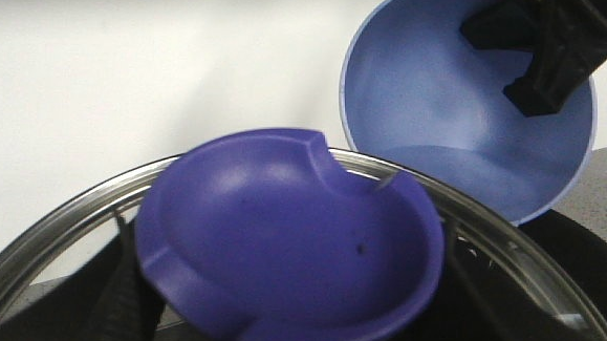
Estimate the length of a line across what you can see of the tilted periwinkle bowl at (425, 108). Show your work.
Real size ≈ 14.0 cm
Edges: (356, 33), (592, 144)
Size in the image = sqrt((592 - 356)^2 + (144 - 33)^2) = 261 px
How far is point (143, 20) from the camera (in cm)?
43.6
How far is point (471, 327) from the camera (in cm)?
9.5
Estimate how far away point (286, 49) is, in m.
0.498
